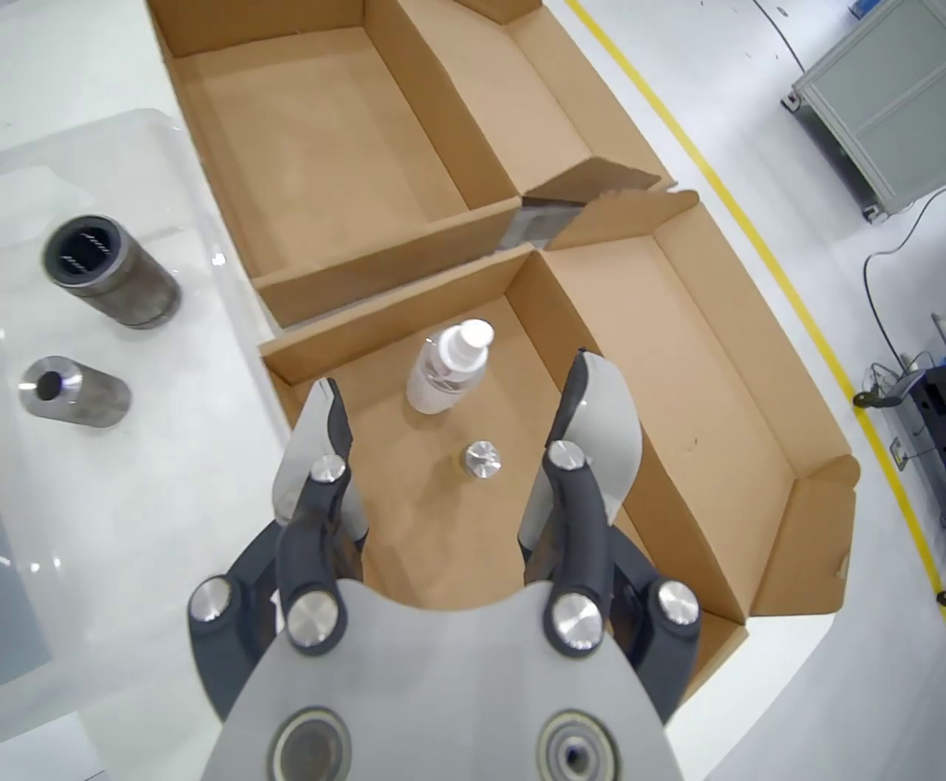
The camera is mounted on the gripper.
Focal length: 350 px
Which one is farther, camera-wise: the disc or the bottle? The disc.
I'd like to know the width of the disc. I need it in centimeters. 2.7 centimetres.
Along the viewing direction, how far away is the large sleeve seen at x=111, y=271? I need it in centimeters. 19.9 centimetres.
